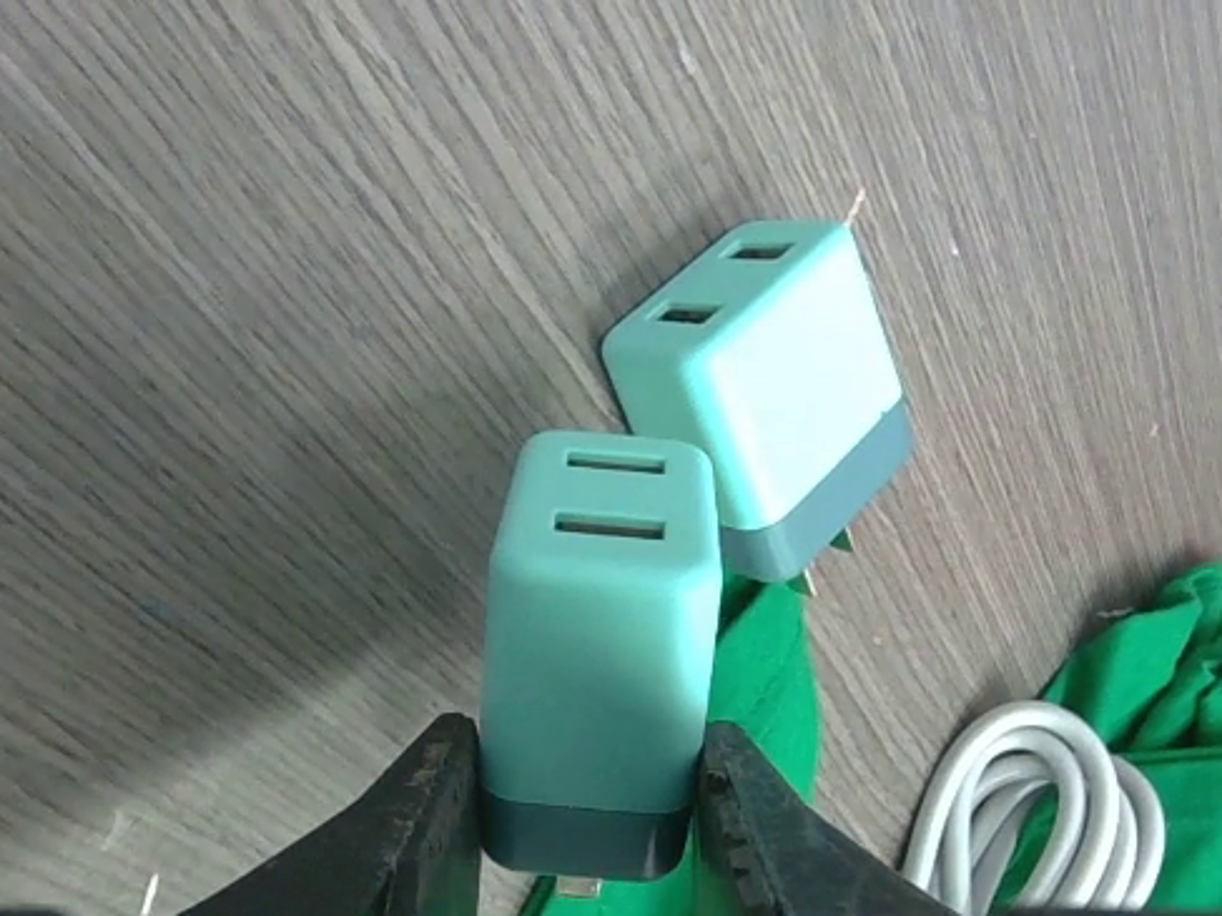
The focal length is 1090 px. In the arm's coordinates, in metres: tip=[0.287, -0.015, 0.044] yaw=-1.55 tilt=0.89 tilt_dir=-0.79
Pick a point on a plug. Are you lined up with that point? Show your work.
Plug: at (605, 550)
Going straight down, the gripper lands at: (453, 681)
Gap right in the image ~ -0.016 m, after correcting for the viewing angle (in raw pixels, the point is right of the landing spot)
Gap up in the image ~ 0.034 m
Image right, in the arm's axes = (cos(yaw), sin(yaw)) = (cos(-1.55), sin(-1.55)) = (0.021, -1.000)
Image up, in the arm's axes = (-sin(yaw), cos(yaw)) = (1.000, 0.021)
Move = gap right * image right + gap up * image up = -0.016 * (0.021, -1.000) + 0.034 * (1.000, 0.021) = (0.034, 0.017) m
Target = tip + move = (0.287, -0.015) + (0.034, 0.017) = (0.321, 0.002) m
Length of the move = sqrt(0.034**2 + 0.017**2) = 0.038 m
Lined up (within 0.02 m)? 0.038 >= 0.02, so no
